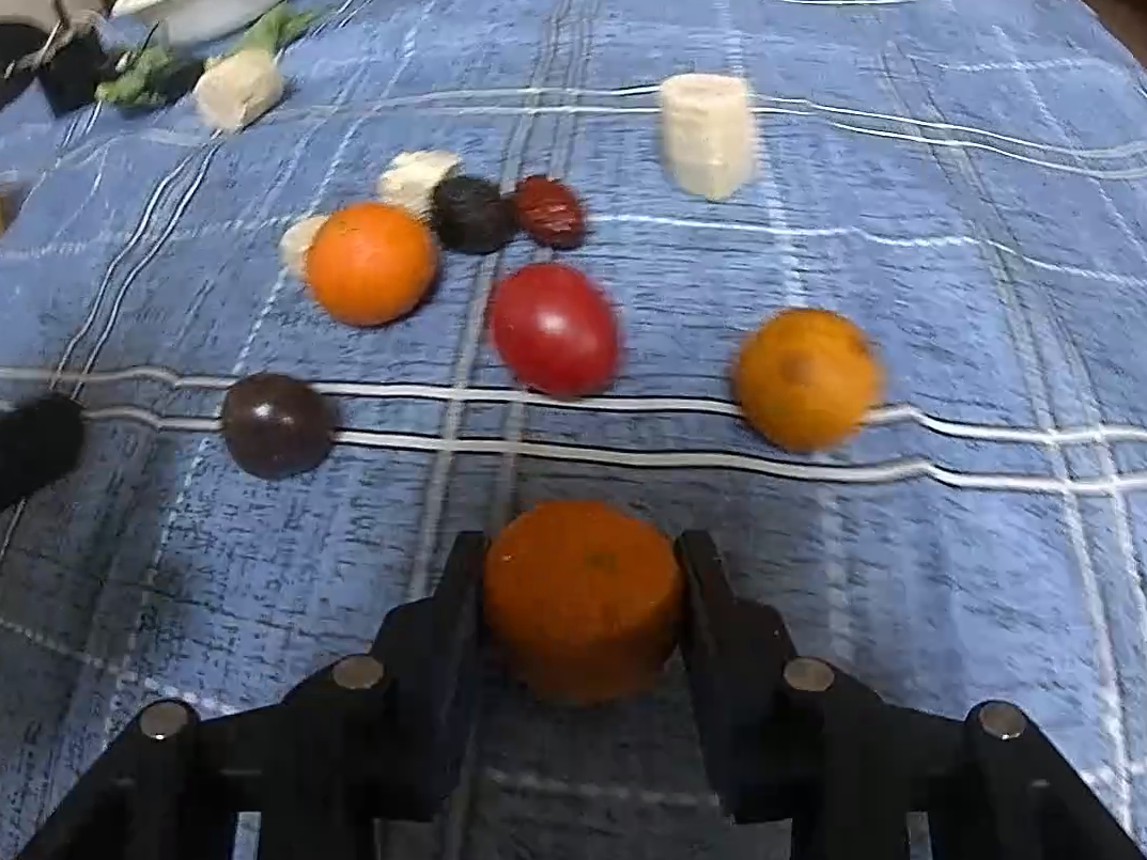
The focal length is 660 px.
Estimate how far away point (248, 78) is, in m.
0.230
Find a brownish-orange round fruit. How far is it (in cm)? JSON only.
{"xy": [583, 585], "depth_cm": 9.4}
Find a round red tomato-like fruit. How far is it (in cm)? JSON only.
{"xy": [553, 321], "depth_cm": 13.1}
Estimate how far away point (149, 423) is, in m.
0.148
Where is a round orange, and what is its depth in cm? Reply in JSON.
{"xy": [808, 378], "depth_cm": 11.7}
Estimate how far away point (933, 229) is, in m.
0.173
